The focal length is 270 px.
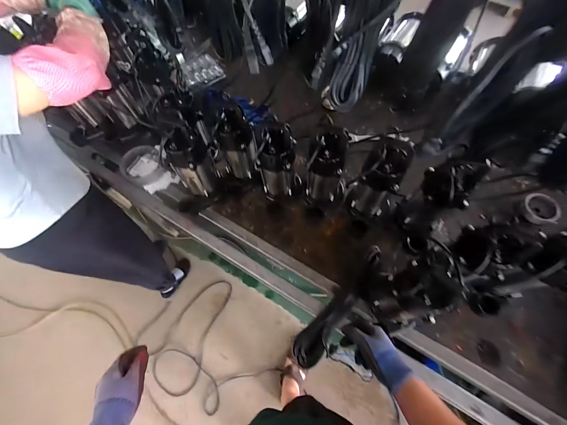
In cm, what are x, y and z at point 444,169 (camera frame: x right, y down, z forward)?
(34.5, -9.3, 57.2)

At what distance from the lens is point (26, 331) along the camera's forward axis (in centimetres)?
147.3

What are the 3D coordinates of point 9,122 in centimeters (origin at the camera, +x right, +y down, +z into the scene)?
(-53.8, -17.7, 52.3)

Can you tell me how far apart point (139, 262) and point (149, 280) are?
0.392ft

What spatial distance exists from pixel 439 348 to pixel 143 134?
110.8cm

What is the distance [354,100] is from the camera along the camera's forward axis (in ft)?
1.620

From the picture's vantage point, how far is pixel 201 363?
134.7 centimetres

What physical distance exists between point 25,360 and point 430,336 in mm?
2037

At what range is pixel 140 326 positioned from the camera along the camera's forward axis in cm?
141.6

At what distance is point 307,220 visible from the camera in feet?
2.645

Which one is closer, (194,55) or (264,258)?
(264,258)

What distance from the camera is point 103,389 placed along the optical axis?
1.460ft

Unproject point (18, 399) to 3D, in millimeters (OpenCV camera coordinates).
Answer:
(-1452, 1026, 1464)

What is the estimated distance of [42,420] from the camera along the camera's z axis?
1511 mm

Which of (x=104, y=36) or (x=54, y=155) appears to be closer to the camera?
(x=104, y=36)

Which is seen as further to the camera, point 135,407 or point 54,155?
point 54,155

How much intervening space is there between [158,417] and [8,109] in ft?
4.543

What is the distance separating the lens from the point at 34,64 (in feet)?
1.665

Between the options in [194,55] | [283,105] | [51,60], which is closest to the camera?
[51,60]

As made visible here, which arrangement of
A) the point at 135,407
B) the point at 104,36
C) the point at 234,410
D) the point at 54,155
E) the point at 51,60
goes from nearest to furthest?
the point at 135,407
the point at 51,60
the point at 104,36
the point at 54,155
the point at 234,410

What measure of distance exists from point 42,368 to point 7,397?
173mm

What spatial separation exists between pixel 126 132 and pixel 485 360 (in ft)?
4.031

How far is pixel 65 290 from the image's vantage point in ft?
4.986
